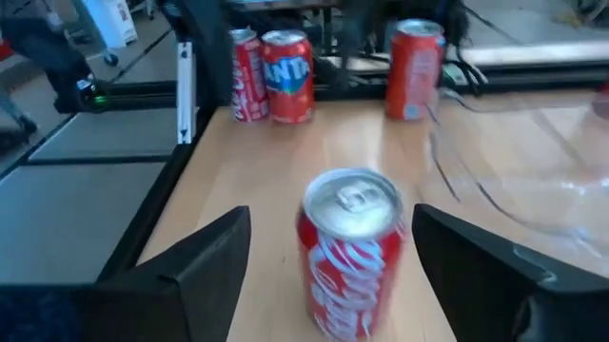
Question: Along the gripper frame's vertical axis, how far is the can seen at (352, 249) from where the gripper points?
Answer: Down: 34 mm

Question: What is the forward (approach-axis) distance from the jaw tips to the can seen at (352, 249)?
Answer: Roughly 35 mm

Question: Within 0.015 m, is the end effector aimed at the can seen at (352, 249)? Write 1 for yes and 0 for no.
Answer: 0

